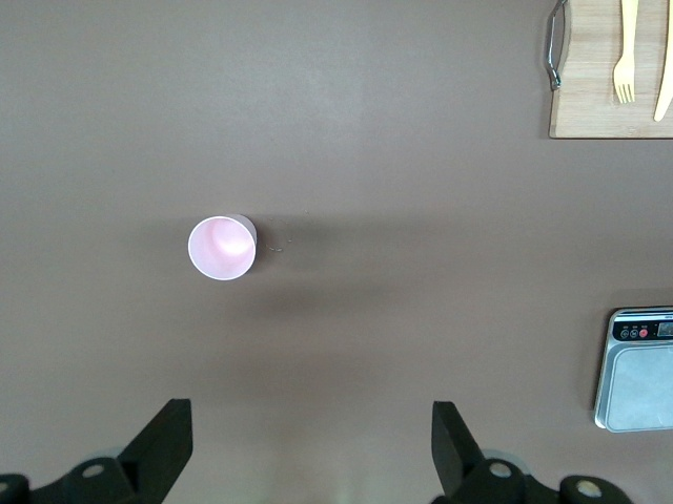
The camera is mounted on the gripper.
Please estimate how far the cup at column 223, row 248 lies from pixel column 108, row 389.
[a] 0.283 m
[b] 0.139 m
[a] 0.283 m
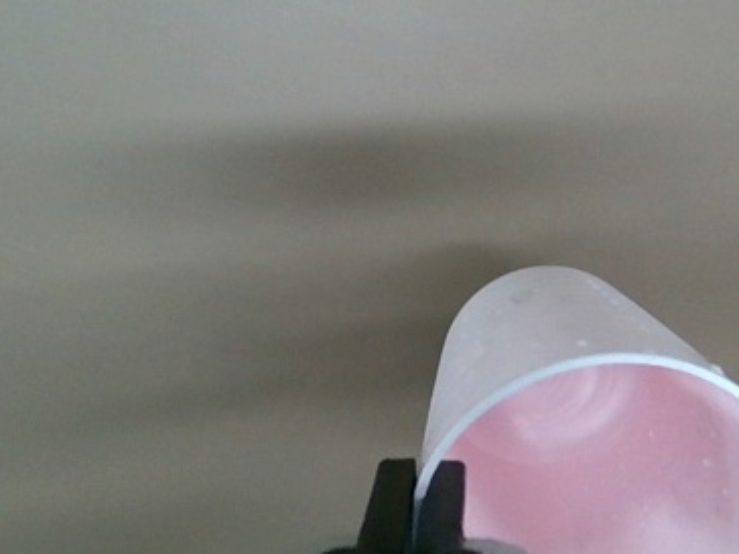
Please estimate how far the cup at column 626, row 469 lies from pixel column 573, row 118.
[a] 0.043 m
[b] 0.140 m
[c] 0.252 m
[d] 0.078 m
[b] 0.140 m
